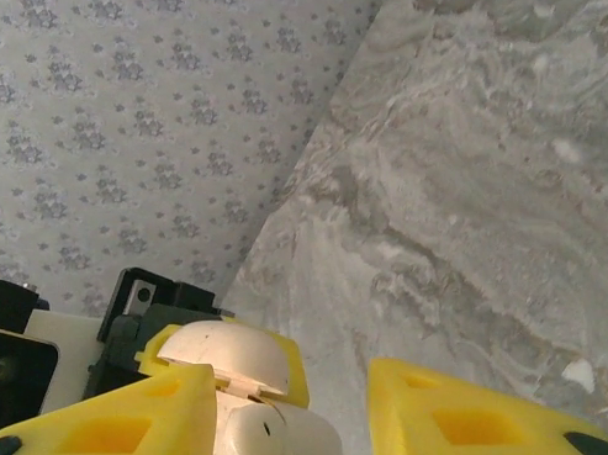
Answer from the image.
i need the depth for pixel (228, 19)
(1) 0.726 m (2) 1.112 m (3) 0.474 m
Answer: 1
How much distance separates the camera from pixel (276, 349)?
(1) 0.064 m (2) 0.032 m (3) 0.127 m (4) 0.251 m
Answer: 3
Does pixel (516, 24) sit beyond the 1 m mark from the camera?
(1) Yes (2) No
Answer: 2
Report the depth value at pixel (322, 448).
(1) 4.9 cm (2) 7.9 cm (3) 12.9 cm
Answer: 3
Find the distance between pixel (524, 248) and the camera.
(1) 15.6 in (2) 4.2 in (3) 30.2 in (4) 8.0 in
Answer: 1
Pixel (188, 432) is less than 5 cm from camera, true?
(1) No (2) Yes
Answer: 1
